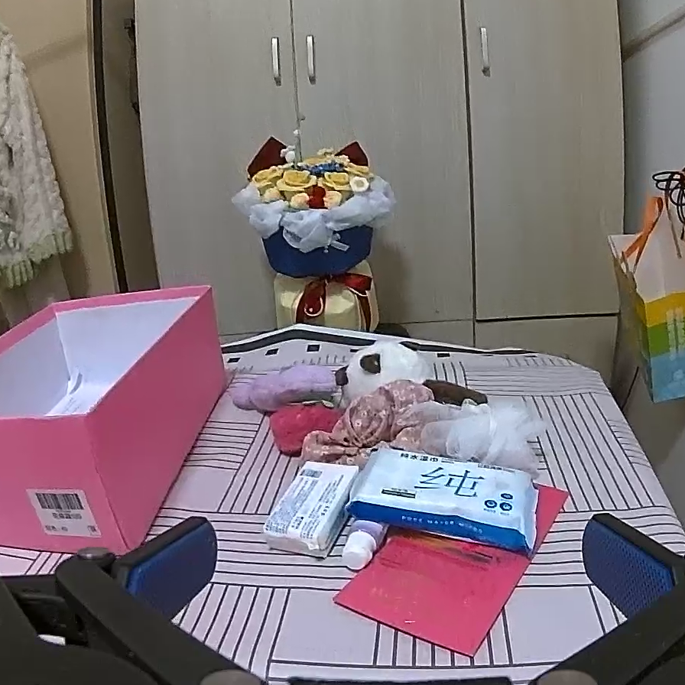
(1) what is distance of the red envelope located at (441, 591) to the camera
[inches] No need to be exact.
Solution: It's roughly 13 in from the lens.
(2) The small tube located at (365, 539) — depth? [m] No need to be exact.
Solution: About 0.35 m.
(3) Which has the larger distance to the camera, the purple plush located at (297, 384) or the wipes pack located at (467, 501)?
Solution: The purple plush.
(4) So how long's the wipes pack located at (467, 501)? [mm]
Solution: 121 mm or so.
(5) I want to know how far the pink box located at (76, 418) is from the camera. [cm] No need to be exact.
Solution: The camera is 30 cm from the pink box located at (76, 418).
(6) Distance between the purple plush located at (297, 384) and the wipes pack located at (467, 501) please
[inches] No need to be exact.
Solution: About 8 in apart.
